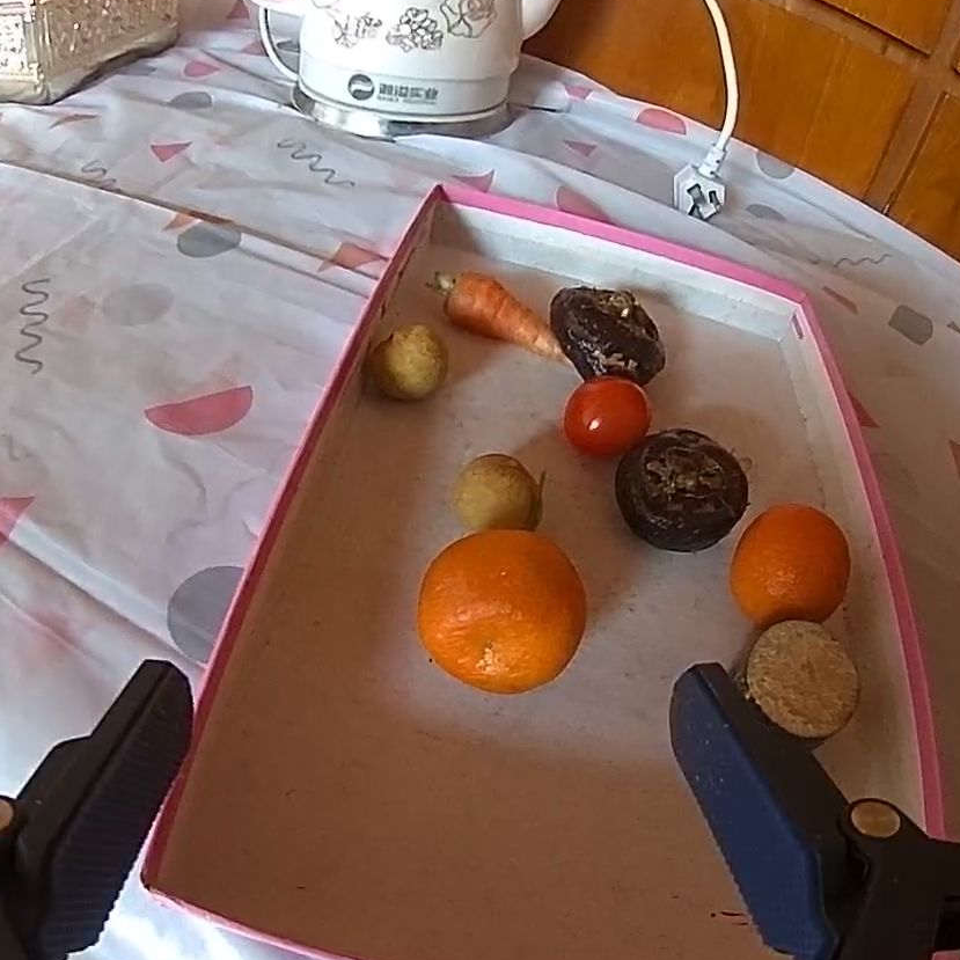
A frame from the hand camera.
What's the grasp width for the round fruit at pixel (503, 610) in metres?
Something like 0.039 m.
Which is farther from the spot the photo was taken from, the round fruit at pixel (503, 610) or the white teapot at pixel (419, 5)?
I think the white teapot.
